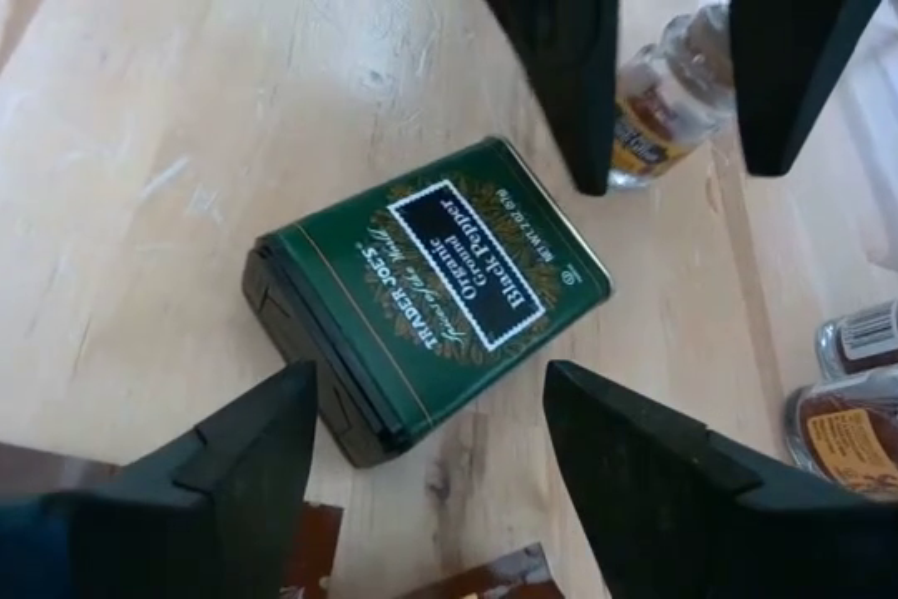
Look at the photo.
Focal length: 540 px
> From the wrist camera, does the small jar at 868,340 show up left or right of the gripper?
right
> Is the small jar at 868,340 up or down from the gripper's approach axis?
down
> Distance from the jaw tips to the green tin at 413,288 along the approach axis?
about 2.2 cm
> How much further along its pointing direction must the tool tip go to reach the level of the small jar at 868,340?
about 8.6 cm
